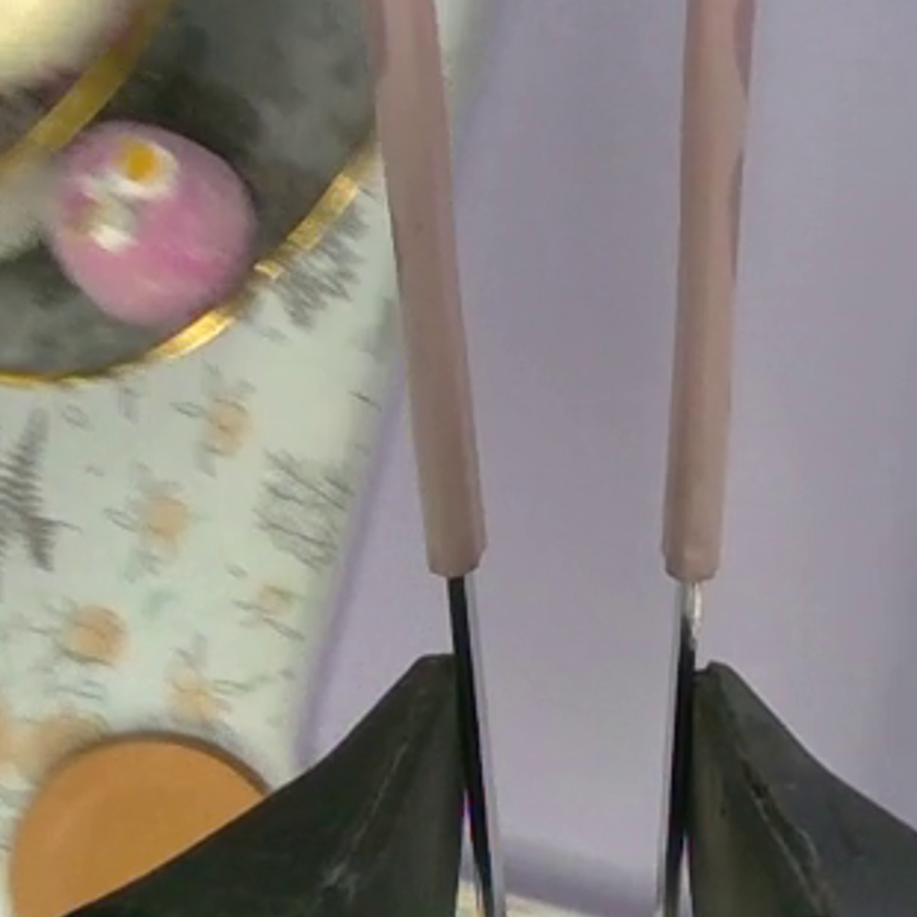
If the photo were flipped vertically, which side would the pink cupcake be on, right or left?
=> left
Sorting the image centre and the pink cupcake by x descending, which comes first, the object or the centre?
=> the centre
